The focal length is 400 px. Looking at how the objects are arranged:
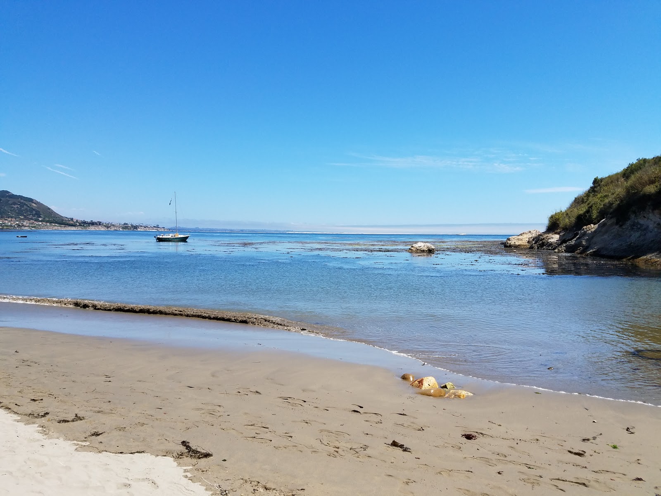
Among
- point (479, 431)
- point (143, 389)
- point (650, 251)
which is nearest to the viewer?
point (479, 431)

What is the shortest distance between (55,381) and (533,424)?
766cm

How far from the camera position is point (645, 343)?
33.4 feet

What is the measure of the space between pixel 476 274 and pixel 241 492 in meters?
26.6

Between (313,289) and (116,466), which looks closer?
(116,466)

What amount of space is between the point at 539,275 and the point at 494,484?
2516cm

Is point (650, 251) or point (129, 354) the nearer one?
point (129, 354)

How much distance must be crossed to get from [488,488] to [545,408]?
9.70 ft

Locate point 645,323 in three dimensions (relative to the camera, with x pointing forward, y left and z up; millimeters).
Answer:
(12484, -9738, -2318)

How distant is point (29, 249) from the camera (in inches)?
2039

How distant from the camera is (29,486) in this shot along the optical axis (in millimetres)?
3482

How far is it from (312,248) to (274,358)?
6228cm

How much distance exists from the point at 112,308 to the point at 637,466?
1511 centimetres

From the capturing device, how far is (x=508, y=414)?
602cm

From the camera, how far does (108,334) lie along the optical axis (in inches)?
436

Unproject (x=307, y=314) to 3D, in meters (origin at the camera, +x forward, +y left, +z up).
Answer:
(14.18, 0.82, -2.33)

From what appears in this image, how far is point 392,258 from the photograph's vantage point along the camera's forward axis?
4609 centimetres

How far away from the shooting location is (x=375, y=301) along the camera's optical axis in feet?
55.5

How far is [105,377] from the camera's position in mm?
7180

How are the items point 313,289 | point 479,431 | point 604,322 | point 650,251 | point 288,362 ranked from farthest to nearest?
1. point 650,251
2. point 313,289
3. point 604,322
4. point 288,362
5. point 479,431

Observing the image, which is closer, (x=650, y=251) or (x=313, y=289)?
(x=313, y=289)

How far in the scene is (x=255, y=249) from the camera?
219 feet

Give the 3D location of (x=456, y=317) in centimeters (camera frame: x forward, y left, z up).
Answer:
(1354, -423, -233)
